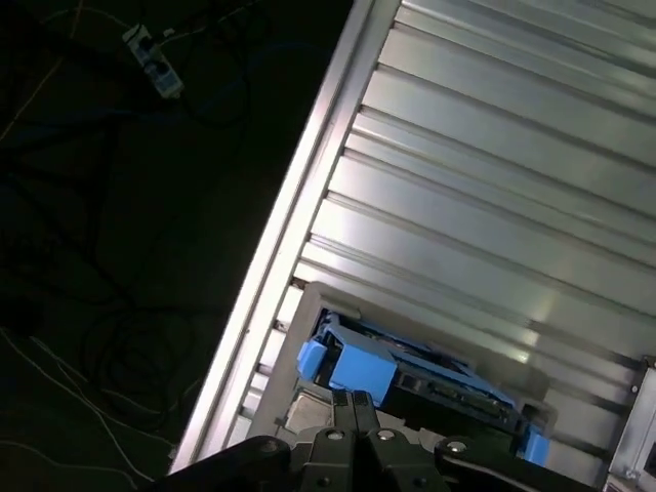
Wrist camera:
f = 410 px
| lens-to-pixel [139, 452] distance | 118 centimeters |
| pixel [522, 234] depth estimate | 34 centimeters |
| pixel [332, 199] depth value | 35 centimeters |
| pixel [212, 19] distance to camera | 118 centimeters |
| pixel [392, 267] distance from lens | 34 centimeters |
